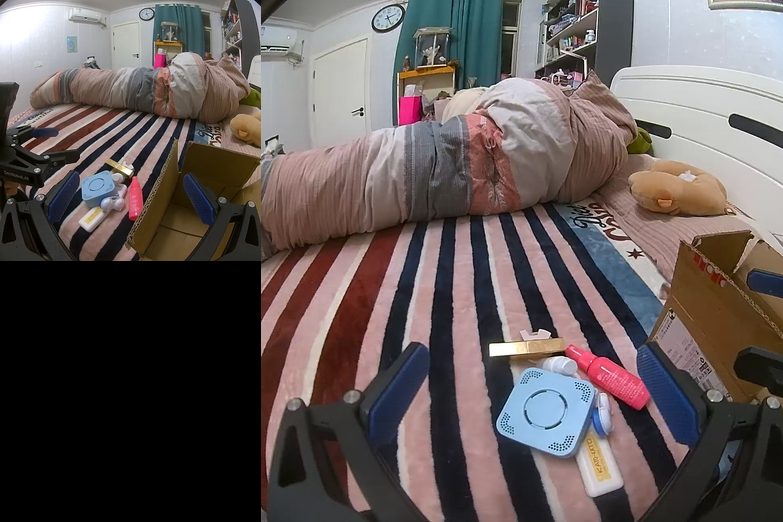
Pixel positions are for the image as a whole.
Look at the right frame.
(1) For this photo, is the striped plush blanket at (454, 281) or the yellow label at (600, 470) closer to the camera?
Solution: The yellow label, by the look of it.
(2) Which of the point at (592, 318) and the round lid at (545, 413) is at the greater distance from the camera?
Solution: I'd go with the point at (592, 318).
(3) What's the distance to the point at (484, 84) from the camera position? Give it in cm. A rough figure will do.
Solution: Somewhere near 219 cm.
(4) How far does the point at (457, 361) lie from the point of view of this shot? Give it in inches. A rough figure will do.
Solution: Estimated at 11 in.
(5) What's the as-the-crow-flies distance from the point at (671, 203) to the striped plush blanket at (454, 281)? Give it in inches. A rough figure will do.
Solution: That's roughly 19 in.
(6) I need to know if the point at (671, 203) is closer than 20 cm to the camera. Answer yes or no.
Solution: no
